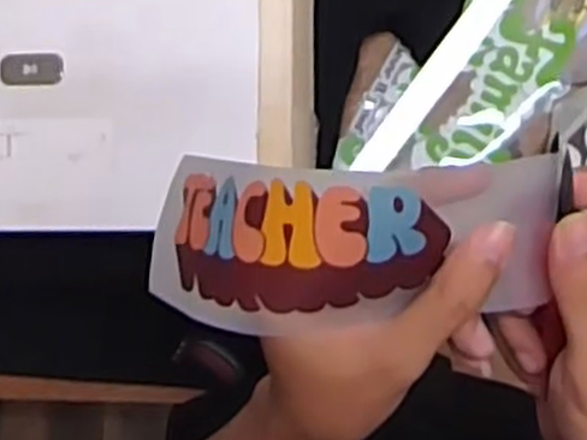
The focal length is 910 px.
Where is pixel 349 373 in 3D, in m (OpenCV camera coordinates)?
(0.021, 0.056, 0.335)

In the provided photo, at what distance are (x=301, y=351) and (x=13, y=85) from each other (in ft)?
1.389

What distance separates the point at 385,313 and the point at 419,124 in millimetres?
489

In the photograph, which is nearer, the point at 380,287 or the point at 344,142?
the point at 380,287

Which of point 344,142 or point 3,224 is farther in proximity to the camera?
point 344,142

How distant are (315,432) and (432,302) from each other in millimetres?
73

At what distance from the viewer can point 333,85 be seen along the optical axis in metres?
0.781

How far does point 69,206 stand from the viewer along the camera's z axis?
66.7cm

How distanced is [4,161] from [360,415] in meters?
0.423

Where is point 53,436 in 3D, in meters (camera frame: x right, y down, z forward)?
(-0.423, 0.383, 1.598)

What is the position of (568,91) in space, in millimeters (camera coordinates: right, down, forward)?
(240, -112, 791)

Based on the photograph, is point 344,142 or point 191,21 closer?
point 191,21

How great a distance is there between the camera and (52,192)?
2.193 feet

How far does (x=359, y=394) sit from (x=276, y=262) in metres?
0.060

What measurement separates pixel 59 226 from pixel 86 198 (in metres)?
0.029

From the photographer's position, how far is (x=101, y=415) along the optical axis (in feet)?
5.313

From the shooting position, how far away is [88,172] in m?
0.667

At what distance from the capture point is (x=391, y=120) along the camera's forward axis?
81.2 centimetres

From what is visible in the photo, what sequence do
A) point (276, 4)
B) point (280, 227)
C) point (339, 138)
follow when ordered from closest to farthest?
point (280, 227), point (276, 4), point (339, 138)

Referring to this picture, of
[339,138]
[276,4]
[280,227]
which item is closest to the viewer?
[280,227]

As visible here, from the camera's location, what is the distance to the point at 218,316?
13.48 inches

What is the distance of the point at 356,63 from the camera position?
0.784 m

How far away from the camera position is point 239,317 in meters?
0.336
